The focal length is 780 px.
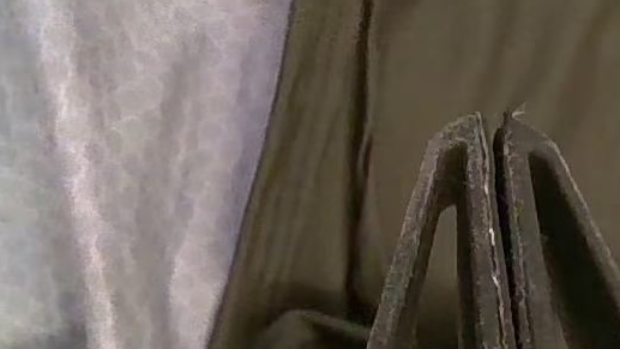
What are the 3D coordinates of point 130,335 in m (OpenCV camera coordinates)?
(-0.046, 0.042, 0.213)

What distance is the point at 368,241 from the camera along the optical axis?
10.22 inches

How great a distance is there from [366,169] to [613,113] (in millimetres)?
104

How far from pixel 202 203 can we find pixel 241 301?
33 millimetres

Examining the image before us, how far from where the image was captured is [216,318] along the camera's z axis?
0.821ft

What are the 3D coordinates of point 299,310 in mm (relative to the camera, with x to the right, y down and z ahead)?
(-3, 43, 250)

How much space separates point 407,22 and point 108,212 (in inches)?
4.62

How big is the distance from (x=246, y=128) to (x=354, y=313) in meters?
0.070

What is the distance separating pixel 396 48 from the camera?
26.0cm

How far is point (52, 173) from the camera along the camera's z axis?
0.235 m

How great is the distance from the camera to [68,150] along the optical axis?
19.9 cm

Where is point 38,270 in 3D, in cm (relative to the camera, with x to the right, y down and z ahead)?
(-7.6, 2.7, 23.6)

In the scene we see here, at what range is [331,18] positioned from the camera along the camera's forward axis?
238 mm

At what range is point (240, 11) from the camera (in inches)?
9.62

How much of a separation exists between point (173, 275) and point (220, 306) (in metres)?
0.017

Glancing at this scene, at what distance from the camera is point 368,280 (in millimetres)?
259

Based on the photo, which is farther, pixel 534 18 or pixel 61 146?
pixel 534 18

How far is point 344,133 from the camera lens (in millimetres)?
248
